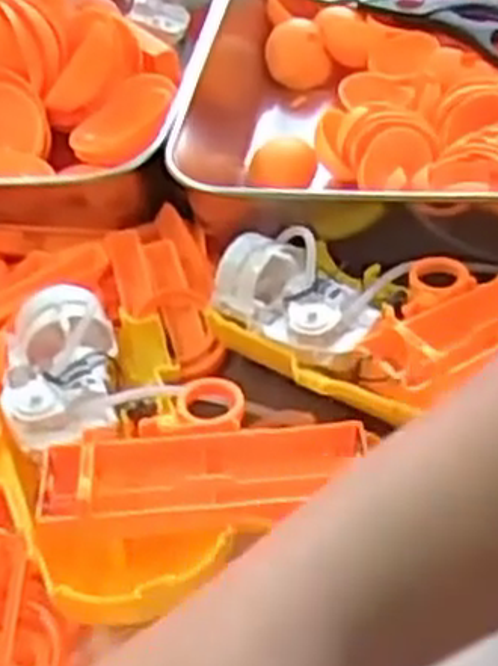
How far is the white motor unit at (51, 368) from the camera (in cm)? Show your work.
Opposite edges: (60, 283), (60, 444)
Physical size ≈ 5.9 cm
Apparent size = 444 − 283 = 161 px
Focal length ≈ 1020 px
Distance = focal length × physical size / apparent size = 1020 × 5.9 / 161 = 37.4 cm
